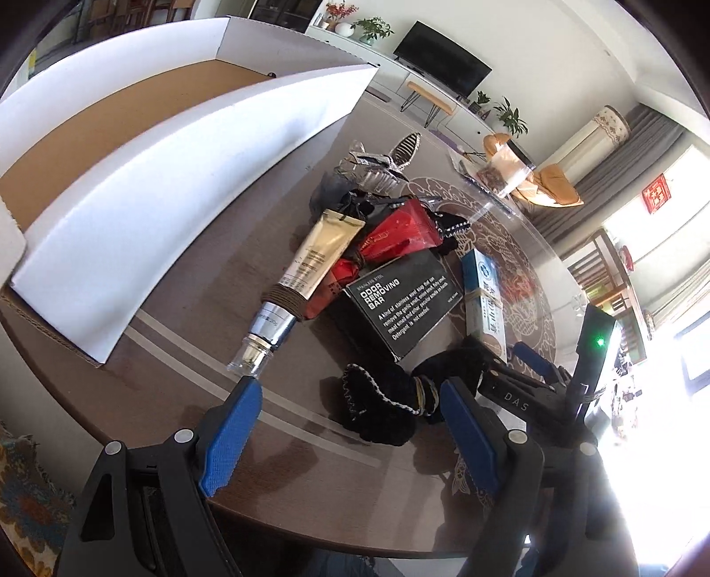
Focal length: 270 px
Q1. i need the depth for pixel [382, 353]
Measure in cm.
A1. 17.5

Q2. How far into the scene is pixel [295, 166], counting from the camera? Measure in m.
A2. 0.256

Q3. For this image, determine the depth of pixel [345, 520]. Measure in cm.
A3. 13.8

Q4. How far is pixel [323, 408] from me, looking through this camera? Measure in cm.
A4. 16.8

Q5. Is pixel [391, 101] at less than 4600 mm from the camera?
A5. yes

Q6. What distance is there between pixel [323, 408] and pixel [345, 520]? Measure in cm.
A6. 8.0

